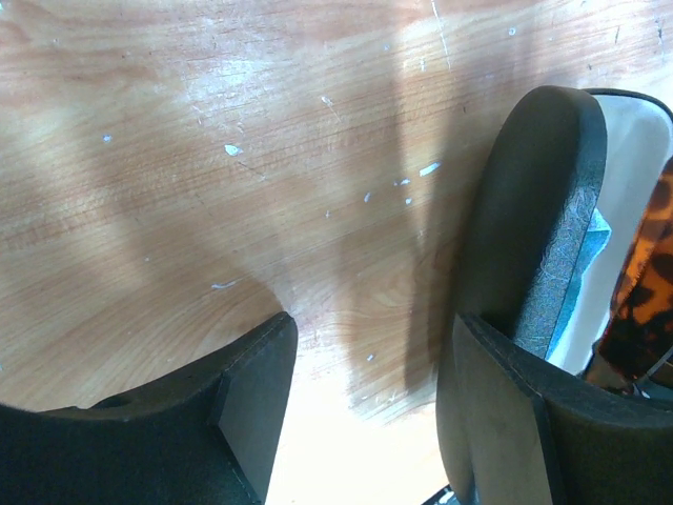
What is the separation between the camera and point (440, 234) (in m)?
0.174

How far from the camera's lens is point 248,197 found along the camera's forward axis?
128mm

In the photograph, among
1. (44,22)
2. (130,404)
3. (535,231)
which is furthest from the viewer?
(535,231)

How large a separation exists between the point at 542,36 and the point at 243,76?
4.40 inches

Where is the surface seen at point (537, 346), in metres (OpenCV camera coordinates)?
(0.062, 0.029, 0.134)

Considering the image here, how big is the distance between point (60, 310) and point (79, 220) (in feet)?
0.079

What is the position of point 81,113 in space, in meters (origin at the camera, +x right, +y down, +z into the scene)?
(-0.054, -0.030, 0.100)

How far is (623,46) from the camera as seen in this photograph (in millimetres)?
184

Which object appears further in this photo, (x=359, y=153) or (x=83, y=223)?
(x=359, y=153)

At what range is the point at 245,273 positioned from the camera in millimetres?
137

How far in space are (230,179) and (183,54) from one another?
1.25 inches

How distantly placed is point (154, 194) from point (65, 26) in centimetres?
3.8

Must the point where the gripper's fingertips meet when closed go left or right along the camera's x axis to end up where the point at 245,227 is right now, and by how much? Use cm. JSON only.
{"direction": "left", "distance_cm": 3.7}

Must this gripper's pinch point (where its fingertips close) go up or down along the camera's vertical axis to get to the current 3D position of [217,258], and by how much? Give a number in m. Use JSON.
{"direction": "up", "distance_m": 0.018}

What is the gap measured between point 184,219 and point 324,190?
0.136 feet

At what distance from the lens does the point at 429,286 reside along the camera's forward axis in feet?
0.605

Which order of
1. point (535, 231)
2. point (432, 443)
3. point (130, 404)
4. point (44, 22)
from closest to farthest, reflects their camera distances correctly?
1. point (130, 404)
2. point (44, 22)
3. point (535, 231)
4. point (432, 443)

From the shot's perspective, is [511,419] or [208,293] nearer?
[511,419]

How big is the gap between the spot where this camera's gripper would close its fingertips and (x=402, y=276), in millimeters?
30

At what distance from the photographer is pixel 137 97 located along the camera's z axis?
0.104 metres

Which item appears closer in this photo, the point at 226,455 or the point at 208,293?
the point at 226,455

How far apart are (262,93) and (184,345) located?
7.6 centimetres

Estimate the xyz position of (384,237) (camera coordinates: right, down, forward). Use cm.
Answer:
(1.7, -0.5, 16.0)

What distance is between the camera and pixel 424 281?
7.12 inches

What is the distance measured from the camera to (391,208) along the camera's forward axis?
0.156m

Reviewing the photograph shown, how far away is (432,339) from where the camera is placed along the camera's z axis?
7.95 inches

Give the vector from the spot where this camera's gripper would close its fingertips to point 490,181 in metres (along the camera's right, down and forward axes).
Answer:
(0.042, -0.045, 0.005)
